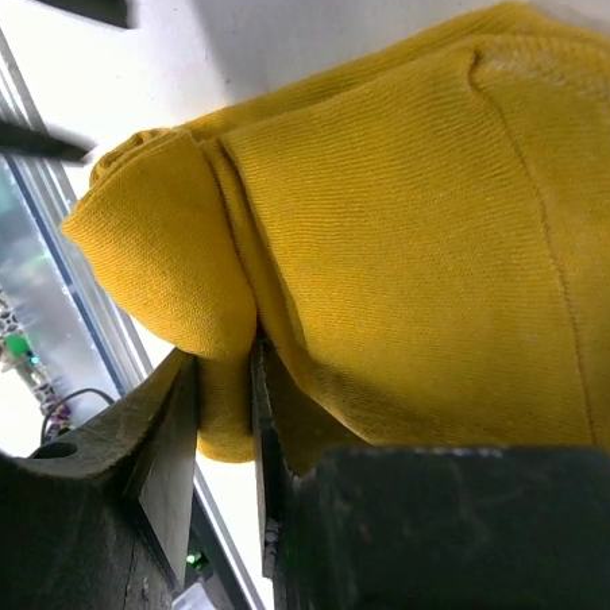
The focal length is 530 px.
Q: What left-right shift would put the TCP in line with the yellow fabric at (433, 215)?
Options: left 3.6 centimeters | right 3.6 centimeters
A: right 3.6 centimeters
